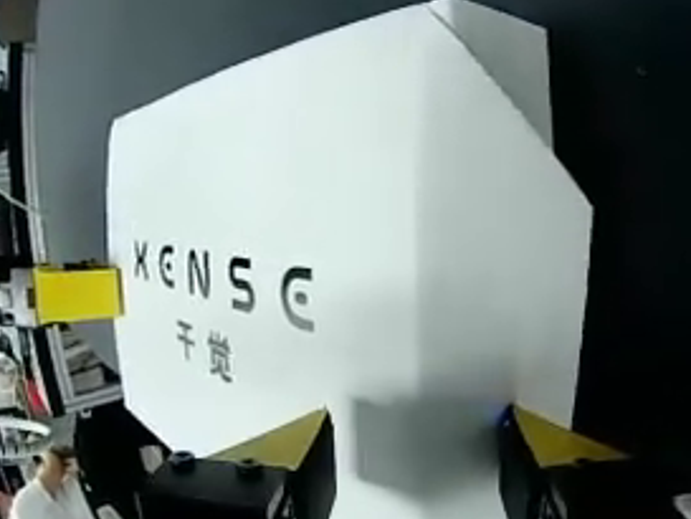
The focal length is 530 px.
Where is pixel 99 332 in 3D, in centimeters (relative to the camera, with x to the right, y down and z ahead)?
(-23.0, 6.9, 45.8)

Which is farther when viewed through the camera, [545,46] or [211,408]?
[211,408]

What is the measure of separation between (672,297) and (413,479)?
0.068 metres

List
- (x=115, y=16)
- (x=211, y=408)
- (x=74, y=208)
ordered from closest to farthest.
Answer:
(x=211, y=408)
(x=115, y=16)
(x=74, y=208)

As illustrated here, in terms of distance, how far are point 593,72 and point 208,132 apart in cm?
10.8

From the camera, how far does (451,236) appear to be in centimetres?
9.8

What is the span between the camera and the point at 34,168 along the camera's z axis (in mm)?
1168

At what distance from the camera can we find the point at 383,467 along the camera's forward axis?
0.110 m

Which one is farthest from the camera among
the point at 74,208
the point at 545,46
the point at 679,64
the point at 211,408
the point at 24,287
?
the point at 74,208

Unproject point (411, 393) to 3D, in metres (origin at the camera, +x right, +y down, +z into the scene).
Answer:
(0.012, 0.026, 0.101)

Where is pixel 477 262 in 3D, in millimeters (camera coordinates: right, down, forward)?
(25, 1, 100)

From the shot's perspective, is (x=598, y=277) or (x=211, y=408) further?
(x=211, y=408)

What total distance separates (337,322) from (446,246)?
3.1 cm

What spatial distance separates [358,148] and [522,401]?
2.55 inches

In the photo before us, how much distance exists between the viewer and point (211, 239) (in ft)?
0.516

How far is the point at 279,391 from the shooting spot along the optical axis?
0.137m

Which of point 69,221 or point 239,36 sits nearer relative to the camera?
point 239,36

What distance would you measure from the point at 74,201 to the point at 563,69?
47.4 centimetres

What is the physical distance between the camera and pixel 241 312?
147 millimetres

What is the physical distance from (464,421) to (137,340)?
165 mm

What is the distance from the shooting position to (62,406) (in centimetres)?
121.8

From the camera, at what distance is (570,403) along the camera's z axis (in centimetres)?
11.9

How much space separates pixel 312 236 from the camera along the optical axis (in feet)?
0.390
